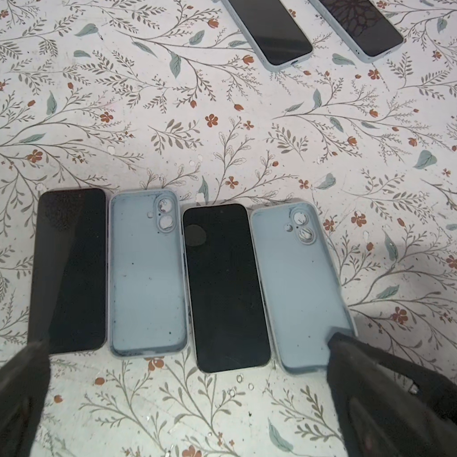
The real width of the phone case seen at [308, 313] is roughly 82 mm.
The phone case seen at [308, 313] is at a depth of 296 mm.
